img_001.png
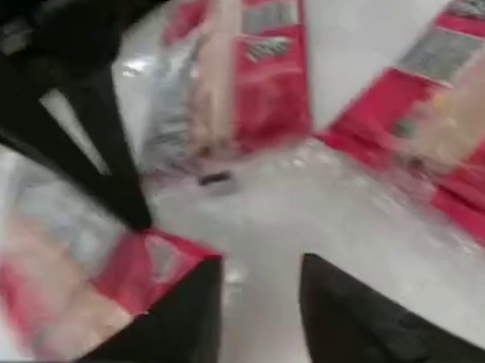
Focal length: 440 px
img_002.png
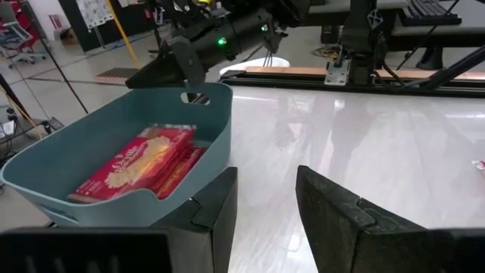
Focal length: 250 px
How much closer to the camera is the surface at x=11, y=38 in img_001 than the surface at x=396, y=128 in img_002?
31.2cm
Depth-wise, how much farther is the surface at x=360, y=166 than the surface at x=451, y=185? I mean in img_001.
3.4cm
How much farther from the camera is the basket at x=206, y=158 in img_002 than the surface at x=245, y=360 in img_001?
15.0cm
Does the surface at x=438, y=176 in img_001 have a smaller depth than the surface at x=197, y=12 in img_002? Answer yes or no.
Yes
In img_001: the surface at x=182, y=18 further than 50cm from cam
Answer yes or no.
No
